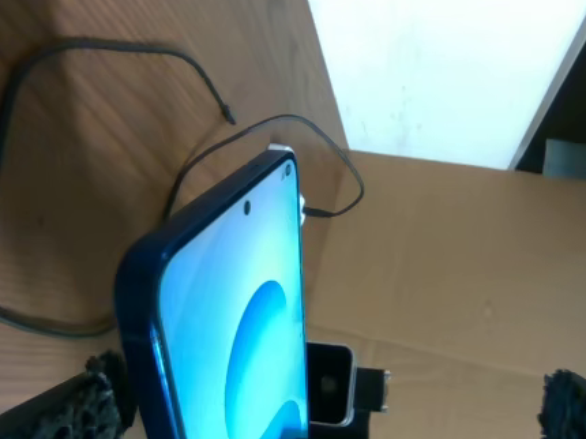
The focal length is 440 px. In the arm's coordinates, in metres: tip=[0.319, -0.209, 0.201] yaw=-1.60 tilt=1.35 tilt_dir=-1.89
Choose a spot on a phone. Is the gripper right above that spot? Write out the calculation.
Phone: pixel (209, 306)
Spot straight below the gripper: (237, 370)
Offset right in the image ≈ 0.000 m
Offset up in the image ≈ 0.022 m
Image right, in the arm's axes = (cos(yaw), sin(yaw)) = (cos(-1.60), sin(-1.60)) = (-0.029, -1.000)
Image up, in the arm's axes = (-sin(yaw), cos(yaw)) = (1.000, -0.029)
Move = offset right × image right + offset up × image up = 0.000 × (-0.029, -1.000) + 0.022 × (1.000, -0.029) = (0.022, -0.001) m
New position = tip + move = (0.319, -0.209) + (0.022, -0.001) = (0.341, -0.210) m
Length of the move = √(0.022² + (-0.001)²) = 0.022 m
Lined up (within 0.02 m)? 0.022 ≥ 0.02, so no
